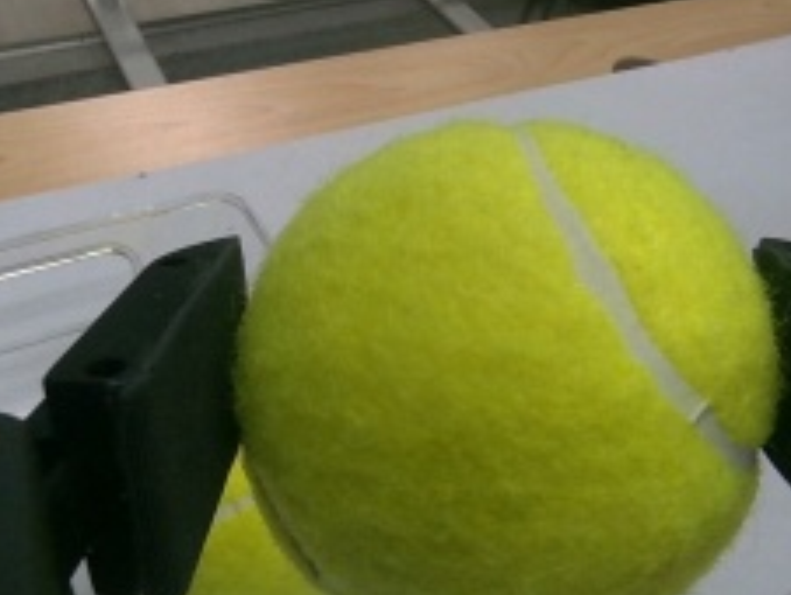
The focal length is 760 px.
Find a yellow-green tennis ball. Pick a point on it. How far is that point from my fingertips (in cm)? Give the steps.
Where the fingertips would meet: at (481, 324), depth ≈ 10.8 cm
Yellow-green tennis ball: at (505, 351), depth ≈ 7.8 cm
Forward = object depth - fingertip depth = 7.8 - 10.8 = -3.0 cm
Right of the fingertips ≈ 0.1 cm
Down from the fingertips ≈ 0.4 cm
Straight-line distance = √(forward² + right² + down²) = √((-3.0)² + 0.1² + 0.4²) = 3.0 cm
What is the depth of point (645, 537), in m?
0.082
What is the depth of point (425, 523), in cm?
8.2
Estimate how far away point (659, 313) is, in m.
0.081
